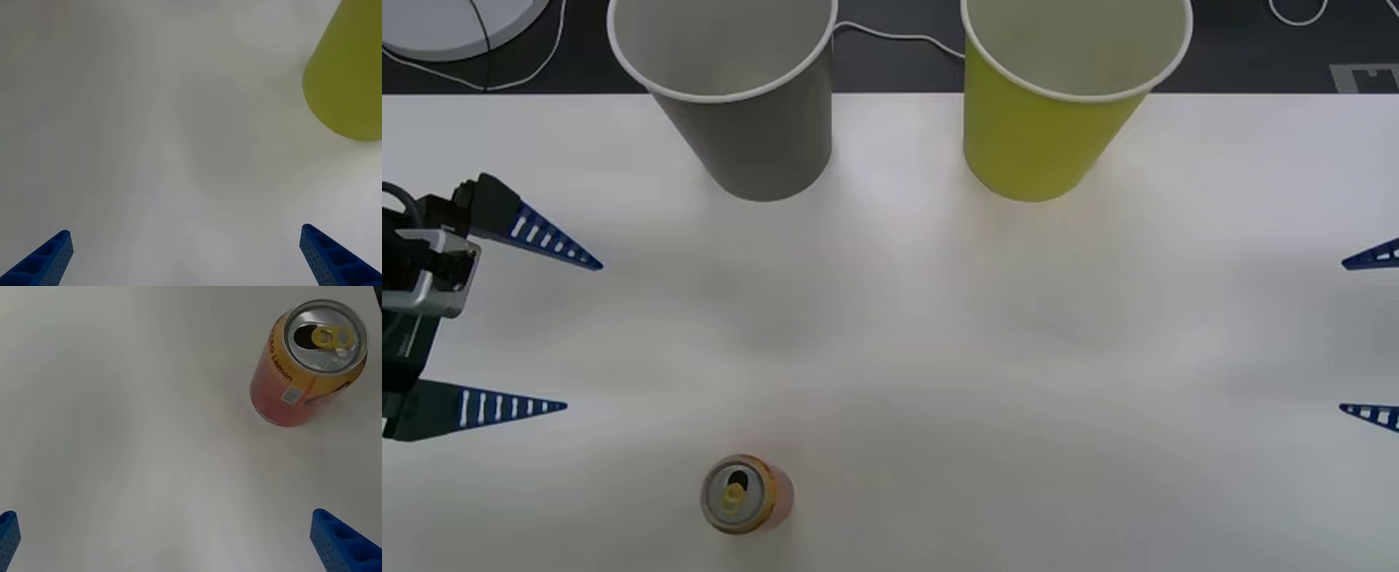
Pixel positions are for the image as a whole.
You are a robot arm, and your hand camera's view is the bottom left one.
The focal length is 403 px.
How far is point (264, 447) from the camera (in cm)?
36.5
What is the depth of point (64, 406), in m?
0.39
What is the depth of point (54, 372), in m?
0.40
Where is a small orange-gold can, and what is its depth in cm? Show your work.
Location: (309, 365)
Edges: (274, 324), (333, 394)
Apparent span = sqrt((333 - 274)^2 + (394 - 324)^2) = 92 px
Physical span: about 6.2 cm
Distance from the camera = focal length * physical span / apparent span = 403 * 6.2 / 92 = 27.2 cm
